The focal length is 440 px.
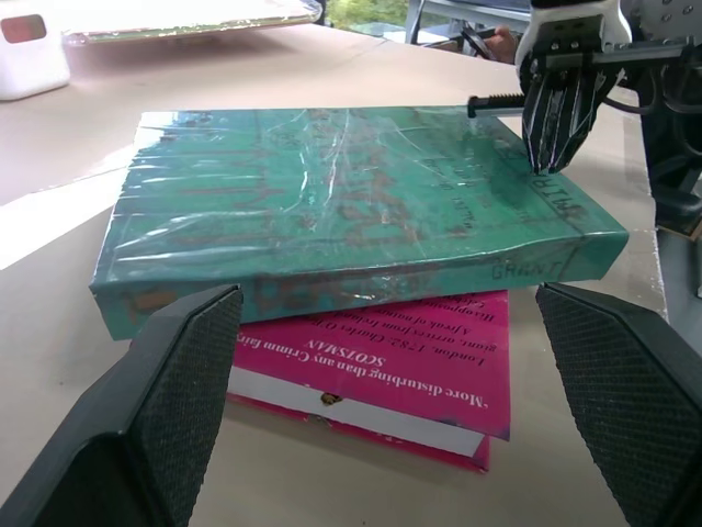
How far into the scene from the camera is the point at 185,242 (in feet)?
0.56

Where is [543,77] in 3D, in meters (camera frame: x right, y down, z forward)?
(0.101, -0.100, 0.227)

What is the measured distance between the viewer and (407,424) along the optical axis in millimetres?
156

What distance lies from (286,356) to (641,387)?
0.12 m

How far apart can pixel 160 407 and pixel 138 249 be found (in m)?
0.12

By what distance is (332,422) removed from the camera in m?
0.17

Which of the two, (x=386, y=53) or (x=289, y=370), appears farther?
(x=386, y=53)

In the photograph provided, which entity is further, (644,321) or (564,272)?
(564,272)

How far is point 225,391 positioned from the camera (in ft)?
0.29

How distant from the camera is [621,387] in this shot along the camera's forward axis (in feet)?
0.23

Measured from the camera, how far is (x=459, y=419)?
149mm

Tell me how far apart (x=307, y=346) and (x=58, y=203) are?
0.21 meters

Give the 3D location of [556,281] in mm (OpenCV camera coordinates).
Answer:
(96, 8, 203)

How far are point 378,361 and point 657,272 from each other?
19.9cm

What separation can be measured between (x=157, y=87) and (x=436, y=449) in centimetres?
44.7

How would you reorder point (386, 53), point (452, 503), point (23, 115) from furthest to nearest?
point (386, 53) → point (23, 115) → point (452, 503)

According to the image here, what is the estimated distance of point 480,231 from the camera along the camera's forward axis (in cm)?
19.0

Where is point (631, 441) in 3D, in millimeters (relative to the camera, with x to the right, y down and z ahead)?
(45, 29, 69)

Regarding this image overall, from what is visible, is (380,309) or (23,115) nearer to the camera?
(380,309)

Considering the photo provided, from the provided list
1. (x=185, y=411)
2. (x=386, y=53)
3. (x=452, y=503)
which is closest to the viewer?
(x=185, y=411)

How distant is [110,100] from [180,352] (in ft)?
1.43

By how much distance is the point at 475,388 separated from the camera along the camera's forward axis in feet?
0.52

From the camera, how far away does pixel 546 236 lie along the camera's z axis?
18.8 centimetres
